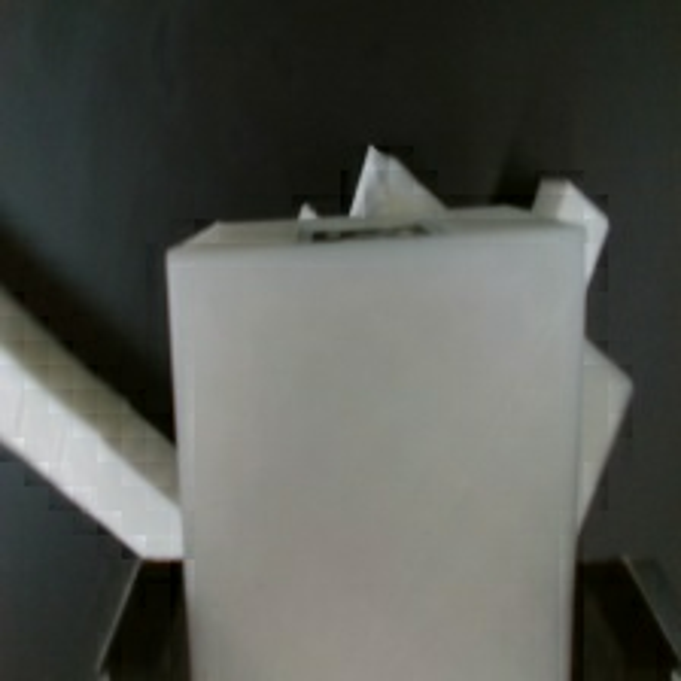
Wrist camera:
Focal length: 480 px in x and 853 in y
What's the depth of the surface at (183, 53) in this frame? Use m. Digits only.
0.225

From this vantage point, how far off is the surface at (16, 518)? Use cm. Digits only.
25.2

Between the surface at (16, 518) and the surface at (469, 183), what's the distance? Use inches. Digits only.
9.9

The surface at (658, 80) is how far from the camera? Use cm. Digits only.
22.3

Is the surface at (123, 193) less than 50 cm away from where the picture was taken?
yes

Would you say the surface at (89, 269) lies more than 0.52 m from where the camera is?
no

